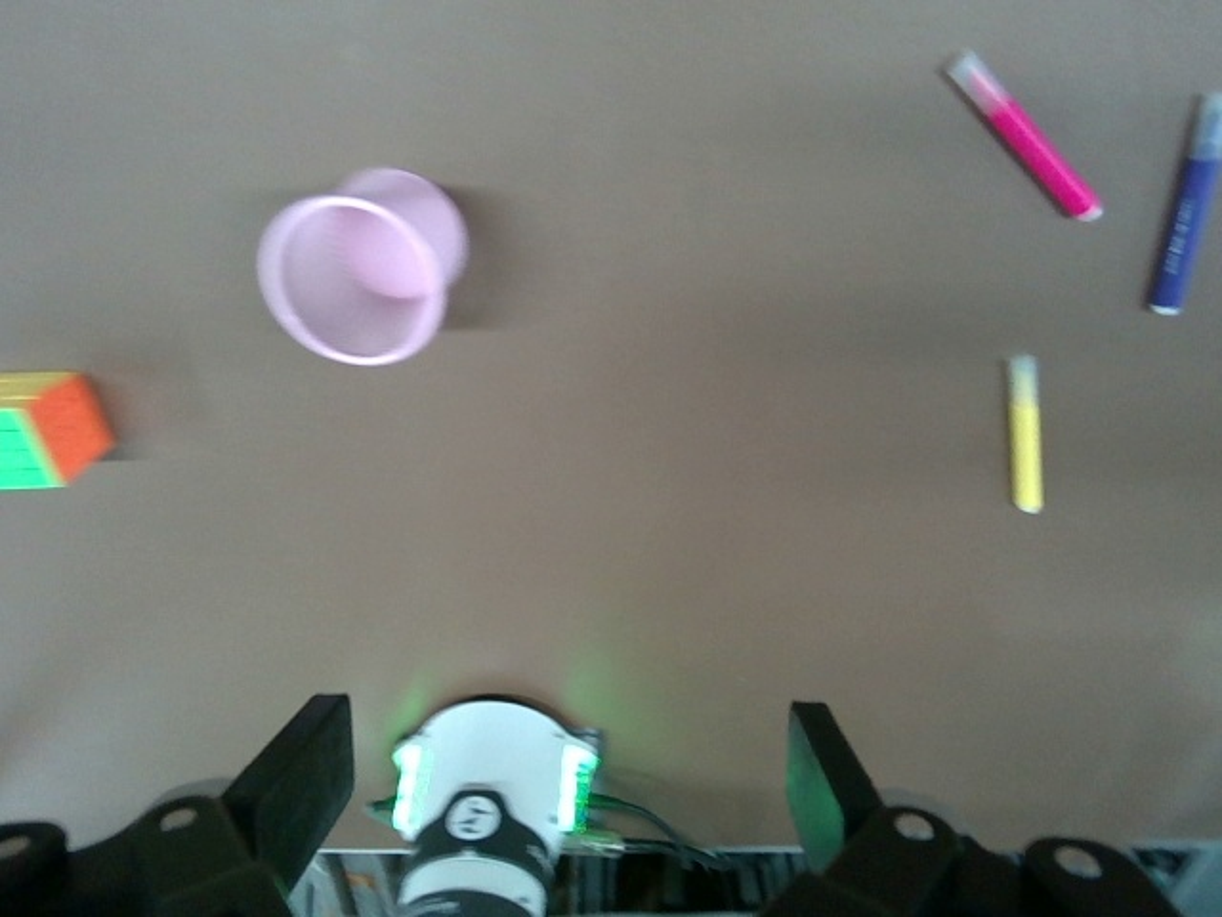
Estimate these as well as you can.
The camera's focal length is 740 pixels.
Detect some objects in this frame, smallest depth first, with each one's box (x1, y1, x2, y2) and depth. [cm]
1. pink marker: [947, 52, 1104, 222]; 42.3 cm
2. pink plastic cup: [258, 168, 468, 365]; 47.1 cm
3. toy puzzle cube: [0, 373, 115, 489]; 48.7 cm
4. yellow marker: [1008, 355, 1044, 514]; 52.5 cm

